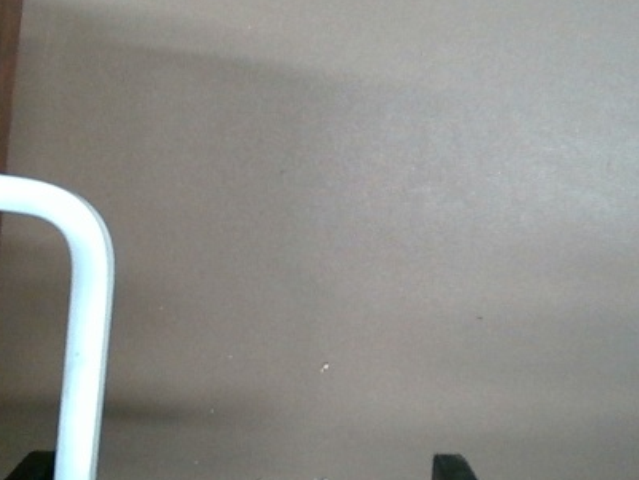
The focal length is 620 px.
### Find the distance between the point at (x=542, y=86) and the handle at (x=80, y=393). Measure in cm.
Roughly 25.1 cm in a straight line.

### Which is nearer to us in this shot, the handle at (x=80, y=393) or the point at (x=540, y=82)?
The handle at (x=80, y=393) is in front.

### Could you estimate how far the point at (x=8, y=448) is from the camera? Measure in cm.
It's roughly 26.6 cm from the lens.

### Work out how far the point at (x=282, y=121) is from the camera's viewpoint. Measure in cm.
The camera is 27.8 cm from the point at (x=282, y=121).

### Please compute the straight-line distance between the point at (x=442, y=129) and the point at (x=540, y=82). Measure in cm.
My estimate is 5.2 cm.

